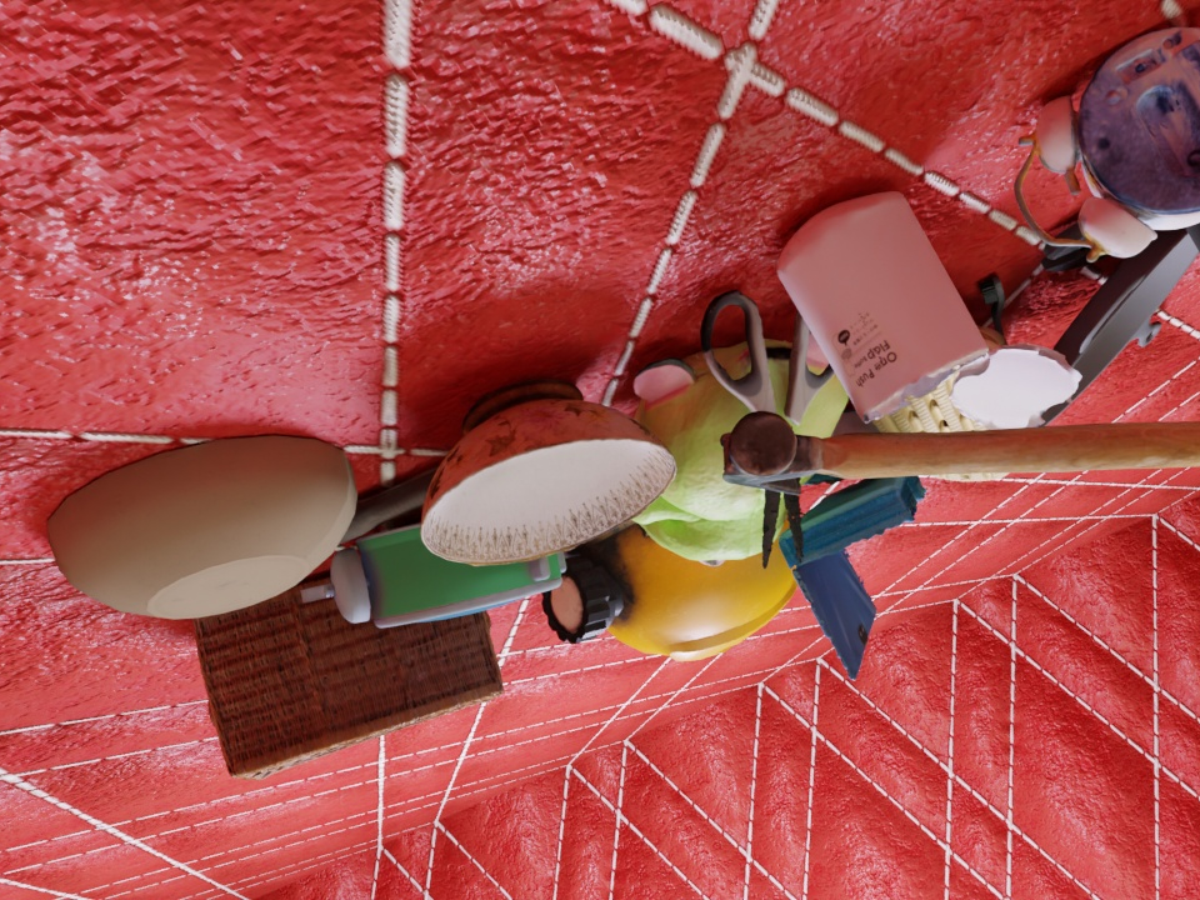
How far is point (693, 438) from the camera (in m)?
0.675
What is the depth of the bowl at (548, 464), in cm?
64.6
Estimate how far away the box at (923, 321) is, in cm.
60.5
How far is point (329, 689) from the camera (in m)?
0.770
